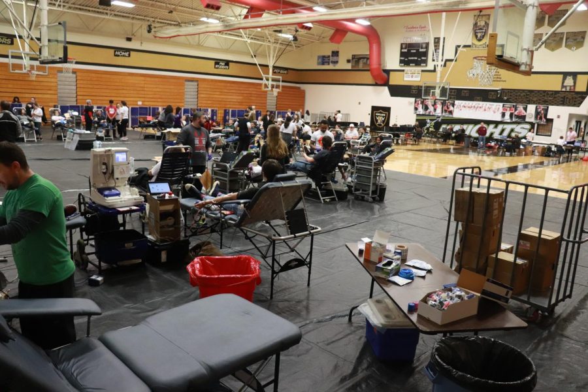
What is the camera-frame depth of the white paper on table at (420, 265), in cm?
336.1
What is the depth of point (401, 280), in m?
3.084
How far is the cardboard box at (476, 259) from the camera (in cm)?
399.4
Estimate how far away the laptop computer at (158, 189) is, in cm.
482.8
